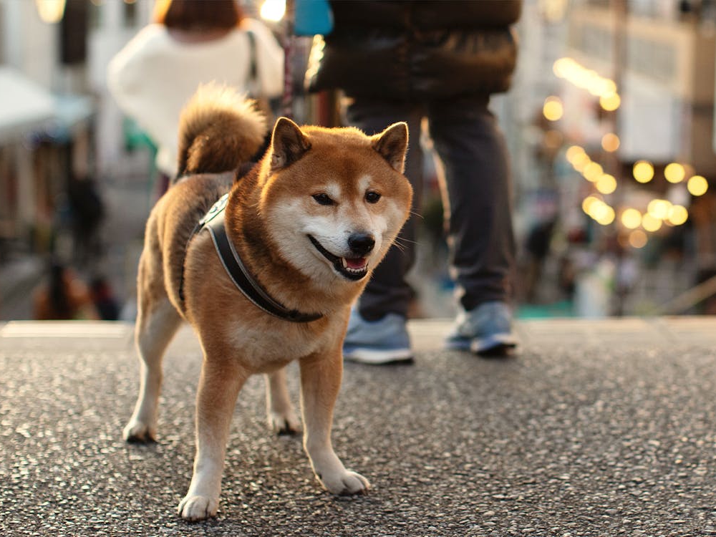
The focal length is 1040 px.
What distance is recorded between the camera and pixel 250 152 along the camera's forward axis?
9.66 ft

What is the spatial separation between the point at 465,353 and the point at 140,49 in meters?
2.04

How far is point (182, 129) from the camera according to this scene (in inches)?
117

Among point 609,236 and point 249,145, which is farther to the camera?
point 609,236

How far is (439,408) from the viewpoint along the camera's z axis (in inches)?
126

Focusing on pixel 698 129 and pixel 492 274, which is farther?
pixel 698 129

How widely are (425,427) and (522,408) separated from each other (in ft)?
1.17

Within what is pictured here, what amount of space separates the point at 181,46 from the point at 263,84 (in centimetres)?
40

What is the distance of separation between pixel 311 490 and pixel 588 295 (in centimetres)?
1919

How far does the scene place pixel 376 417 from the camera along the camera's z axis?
123 inches

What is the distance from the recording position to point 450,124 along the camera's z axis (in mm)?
3807

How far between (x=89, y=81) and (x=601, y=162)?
16.3 m

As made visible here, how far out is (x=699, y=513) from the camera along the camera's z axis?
7.75 feet

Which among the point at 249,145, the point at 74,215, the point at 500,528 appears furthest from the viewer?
the point at 74,215

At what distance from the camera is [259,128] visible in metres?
2.94

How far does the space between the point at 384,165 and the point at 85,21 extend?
25.2 m

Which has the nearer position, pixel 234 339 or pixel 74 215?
pixel 234 339

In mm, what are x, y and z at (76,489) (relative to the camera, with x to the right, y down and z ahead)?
(-677, 531, 2499)

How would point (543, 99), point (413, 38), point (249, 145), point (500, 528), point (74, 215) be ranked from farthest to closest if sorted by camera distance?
point (543, 99)
point (74, 215)
point (413, 38)
point (249, 145)
point (500, 528)

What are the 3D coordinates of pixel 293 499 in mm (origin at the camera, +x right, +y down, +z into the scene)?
(-153, 551, 2477)

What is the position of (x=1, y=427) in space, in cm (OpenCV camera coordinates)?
(-102, 46, 299)

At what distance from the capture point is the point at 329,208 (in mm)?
2272

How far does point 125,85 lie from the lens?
4.70 metres
